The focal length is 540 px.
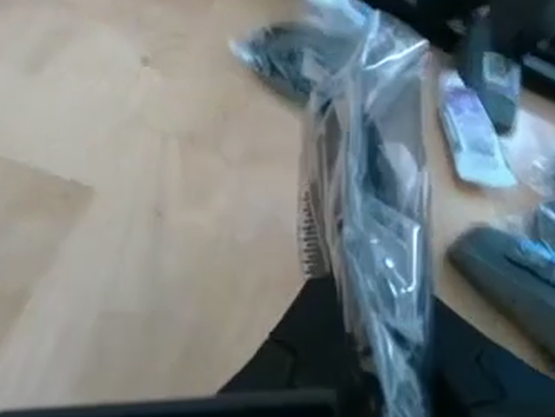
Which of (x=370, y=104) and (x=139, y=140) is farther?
(x=139, y=140)

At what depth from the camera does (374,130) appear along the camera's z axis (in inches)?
3.85

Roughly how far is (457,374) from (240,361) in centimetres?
11.4

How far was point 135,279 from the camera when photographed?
0.18 metres

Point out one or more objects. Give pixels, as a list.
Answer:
- clear crinkly packet [364,251]

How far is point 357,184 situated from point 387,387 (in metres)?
0.04

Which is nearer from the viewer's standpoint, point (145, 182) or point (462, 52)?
point (145, 182)

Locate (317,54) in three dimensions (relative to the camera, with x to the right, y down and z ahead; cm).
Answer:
(2.4, -9.1, 31.7)

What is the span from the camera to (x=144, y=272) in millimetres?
181

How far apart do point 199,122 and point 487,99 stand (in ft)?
0.64

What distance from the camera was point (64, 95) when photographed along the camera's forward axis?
0.23 m

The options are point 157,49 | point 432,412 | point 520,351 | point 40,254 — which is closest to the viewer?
point 432,412

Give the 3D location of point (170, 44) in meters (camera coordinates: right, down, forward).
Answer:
(-0.055, -0.086, 0.283)

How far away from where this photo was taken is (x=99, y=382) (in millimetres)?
151

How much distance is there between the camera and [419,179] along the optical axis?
96mm

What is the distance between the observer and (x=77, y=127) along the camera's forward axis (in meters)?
0.22

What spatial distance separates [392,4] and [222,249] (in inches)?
11.53

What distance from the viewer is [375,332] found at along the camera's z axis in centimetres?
7.8
